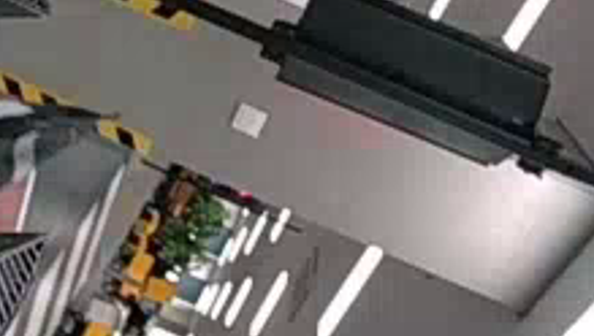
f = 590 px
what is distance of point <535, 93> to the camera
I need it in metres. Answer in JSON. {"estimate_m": 1.66}
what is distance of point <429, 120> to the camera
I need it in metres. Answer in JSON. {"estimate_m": 1.69}
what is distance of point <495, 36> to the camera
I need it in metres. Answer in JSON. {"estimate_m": 4.57}
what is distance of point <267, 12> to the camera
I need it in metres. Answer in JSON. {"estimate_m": 2.64}
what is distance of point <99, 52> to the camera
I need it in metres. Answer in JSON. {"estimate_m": 2.37}
